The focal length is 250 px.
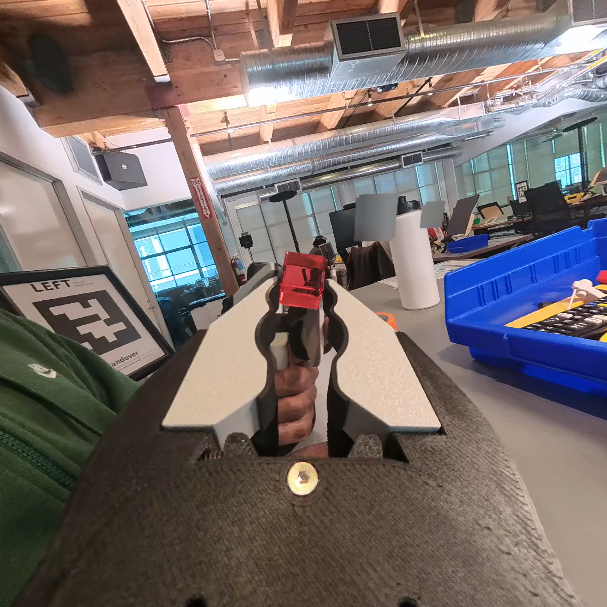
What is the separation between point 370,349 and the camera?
87 mm

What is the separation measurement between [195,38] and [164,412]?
3.87 meters

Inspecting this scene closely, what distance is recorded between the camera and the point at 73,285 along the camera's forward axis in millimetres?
582

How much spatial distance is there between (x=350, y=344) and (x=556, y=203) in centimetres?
447.1

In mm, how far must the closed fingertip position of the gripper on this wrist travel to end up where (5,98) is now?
3678

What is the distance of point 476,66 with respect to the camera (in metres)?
2.97

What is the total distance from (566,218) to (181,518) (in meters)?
4.54

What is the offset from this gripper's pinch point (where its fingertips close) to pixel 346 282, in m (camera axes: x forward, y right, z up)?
(3.625, 0.636, 0.293)

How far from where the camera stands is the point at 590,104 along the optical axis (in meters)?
4.70

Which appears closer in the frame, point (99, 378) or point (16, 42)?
point (99, 378)

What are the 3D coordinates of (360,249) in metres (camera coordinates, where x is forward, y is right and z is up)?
(2.553, 0.575, 0.543)

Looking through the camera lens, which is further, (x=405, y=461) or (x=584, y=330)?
(x=584, y=330)

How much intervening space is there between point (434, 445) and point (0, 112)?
3589 millimetres

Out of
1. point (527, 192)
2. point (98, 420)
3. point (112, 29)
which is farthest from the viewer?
point (527, 192)

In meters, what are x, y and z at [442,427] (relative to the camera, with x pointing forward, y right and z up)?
(0.064, 0.035, -0.031)

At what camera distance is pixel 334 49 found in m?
2.24

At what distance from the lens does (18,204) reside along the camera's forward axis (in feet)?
6.78

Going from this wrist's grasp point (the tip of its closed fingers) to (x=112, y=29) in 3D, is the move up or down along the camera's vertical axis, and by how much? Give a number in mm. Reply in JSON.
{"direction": "up", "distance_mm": 2482}

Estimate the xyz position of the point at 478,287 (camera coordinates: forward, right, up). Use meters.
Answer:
(0.295, 0.203, 0.019)

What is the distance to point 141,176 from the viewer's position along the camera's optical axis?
3.83m

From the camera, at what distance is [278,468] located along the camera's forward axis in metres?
0.05

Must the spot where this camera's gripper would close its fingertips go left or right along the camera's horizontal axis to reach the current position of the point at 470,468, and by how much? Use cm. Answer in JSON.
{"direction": "right", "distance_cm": 3.8}

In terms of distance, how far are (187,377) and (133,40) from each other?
151.95 inches

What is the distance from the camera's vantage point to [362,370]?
79 millimetres

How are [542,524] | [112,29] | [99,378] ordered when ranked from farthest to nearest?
[112,29] > [99,378] > [542,524]

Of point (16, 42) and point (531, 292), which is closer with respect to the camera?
point (531, 292)

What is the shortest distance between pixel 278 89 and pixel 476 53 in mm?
2208
